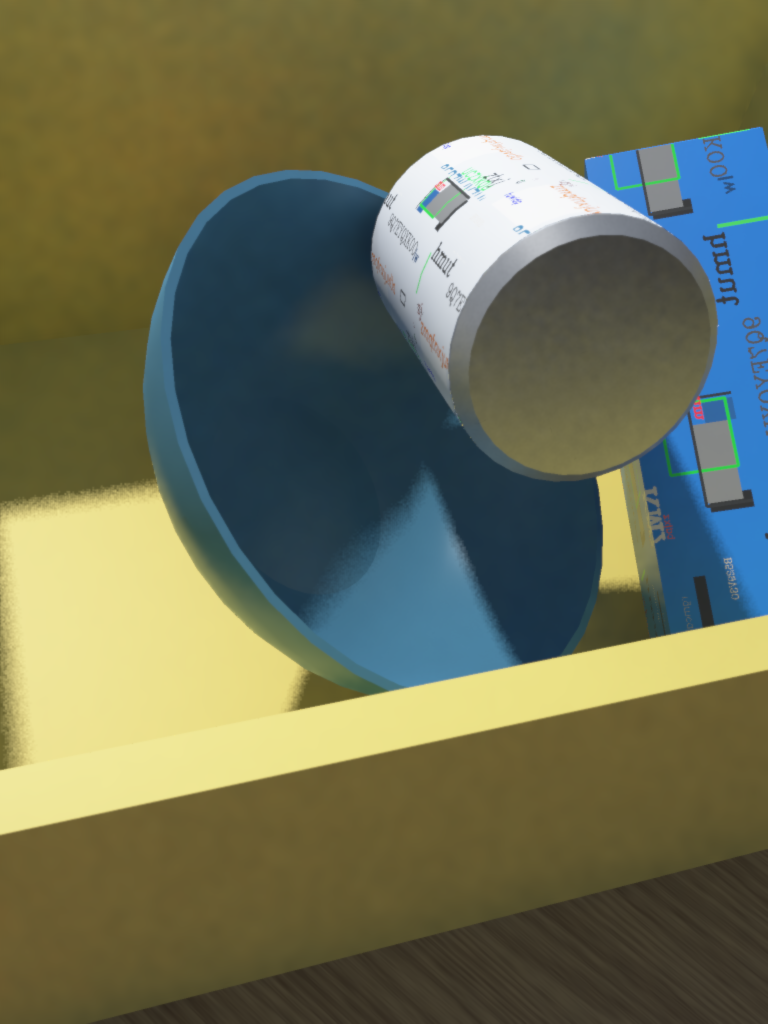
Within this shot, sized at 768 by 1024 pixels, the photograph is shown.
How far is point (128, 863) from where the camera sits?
0.248m

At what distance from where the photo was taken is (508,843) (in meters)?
0.315

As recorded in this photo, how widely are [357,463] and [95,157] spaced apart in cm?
15.9

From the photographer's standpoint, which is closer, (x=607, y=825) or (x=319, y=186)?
(x=607, y=825)

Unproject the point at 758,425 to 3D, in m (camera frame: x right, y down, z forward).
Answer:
(0.125, -0.029, 0.380)

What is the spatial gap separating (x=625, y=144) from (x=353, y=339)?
18.3cm

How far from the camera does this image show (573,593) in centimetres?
37.8

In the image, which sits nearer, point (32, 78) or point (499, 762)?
point (499, 762)

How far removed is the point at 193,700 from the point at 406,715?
0.637 ft

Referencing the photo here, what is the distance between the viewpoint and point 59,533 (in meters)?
0.452

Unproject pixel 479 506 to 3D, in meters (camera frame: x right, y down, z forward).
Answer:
(0.035, -0.002, 0.413)

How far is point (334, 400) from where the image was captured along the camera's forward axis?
41.0 cm

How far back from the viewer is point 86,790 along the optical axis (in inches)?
8.79

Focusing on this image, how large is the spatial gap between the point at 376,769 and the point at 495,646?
0.442ft

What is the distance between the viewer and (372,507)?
405mm

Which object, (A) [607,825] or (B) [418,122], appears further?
(B) [418,122]

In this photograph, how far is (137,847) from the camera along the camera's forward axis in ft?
0.792
